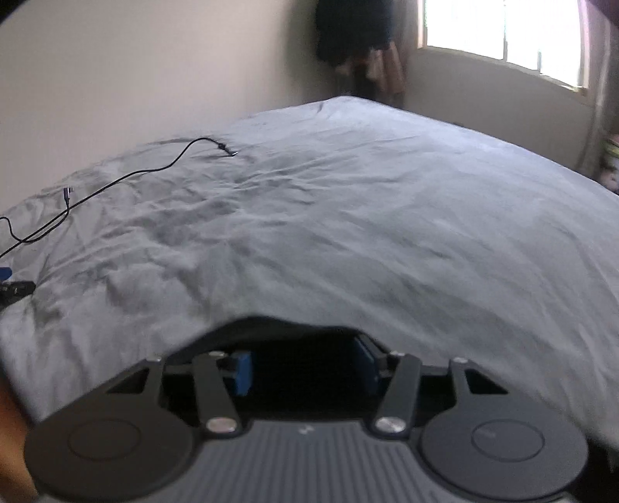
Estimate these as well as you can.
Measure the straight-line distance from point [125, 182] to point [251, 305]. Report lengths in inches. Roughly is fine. 17 inches
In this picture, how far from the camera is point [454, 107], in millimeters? 1713 millimeters
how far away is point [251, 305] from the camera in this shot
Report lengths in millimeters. 220 millimeters
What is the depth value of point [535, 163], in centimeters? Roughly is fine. 67 centimeters
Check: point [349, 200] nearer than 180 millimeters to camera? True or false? false
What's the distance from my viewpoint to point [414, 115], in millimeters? 1035 millimeters
